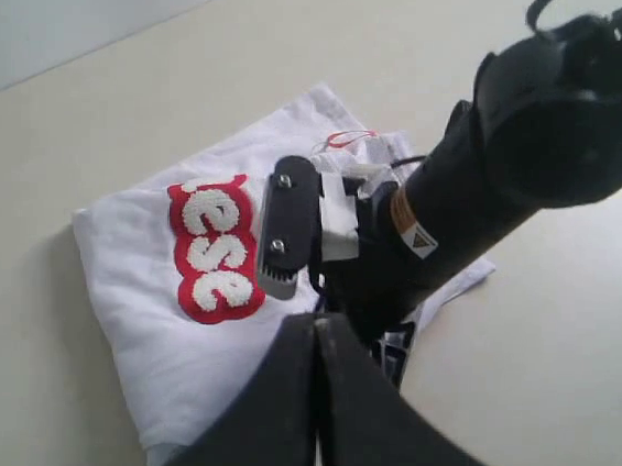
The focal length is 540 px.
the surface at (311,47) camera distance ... 64 centimeters
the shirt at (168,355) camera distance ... 39 centimeters
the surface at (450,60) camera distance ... 63 centimeters
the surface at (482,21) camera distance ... 68 centimeters
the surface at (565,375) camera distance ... 42 centimeters
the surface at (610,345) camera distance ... 44 centimeters
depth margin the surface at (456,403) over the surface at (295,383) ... 32 centimeters
